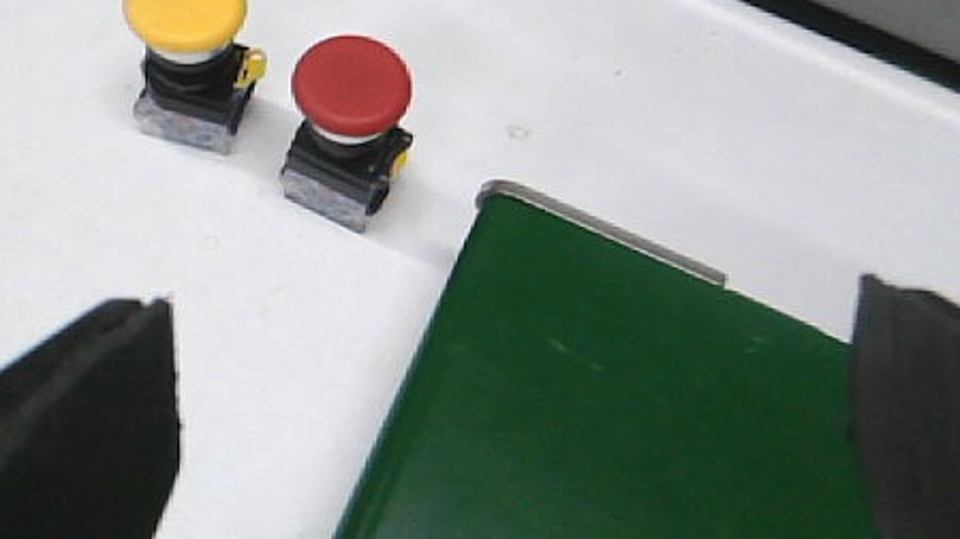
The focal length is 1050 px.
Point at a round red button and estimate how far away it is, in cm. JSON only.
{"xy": [351, 86], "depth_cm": 33.0}
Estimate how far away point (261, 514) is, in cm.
32.8
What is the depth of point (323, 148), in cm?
34.7
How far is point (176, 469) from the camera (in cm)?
11.1
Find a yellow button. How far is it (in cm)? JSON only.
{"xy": [184, 5], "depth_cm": 33.4}
